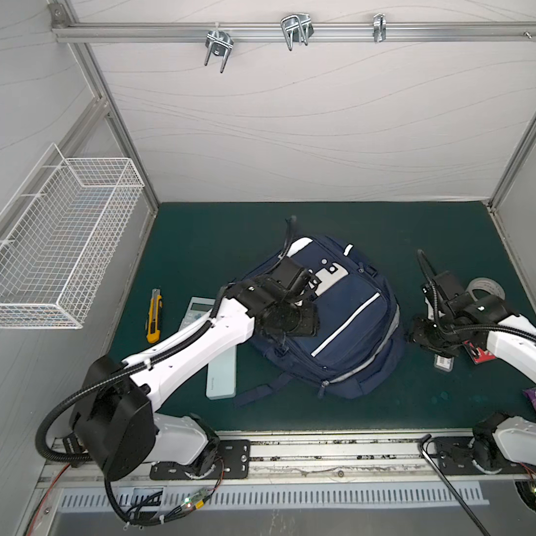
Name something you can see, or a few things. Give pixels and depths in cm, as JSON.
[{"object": "white wire basket", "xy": [79, 210], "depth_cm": 78.0}, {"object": "mint green pencil case", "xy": [222, 378], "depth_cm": 83.9}, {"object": "green mat", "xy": [175, 231], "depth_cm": 120.2}]
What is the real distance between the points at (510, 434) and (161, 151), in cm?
111.7
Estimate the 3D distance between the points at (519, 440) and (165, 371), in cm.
57.7
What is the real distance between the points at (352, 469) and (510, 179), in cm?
97.4
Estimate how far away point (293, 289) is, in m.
0.642
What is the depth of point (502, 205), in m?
1.258
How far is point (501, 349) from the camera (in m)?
0.546
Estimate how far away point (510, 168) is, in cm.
114.8
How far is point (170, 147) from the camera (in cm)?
109.6
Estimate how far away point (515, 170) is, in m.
1.145
